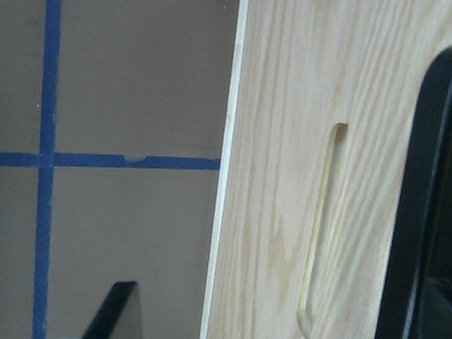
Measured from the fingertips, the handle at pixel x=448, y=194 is 2.5 inches away.
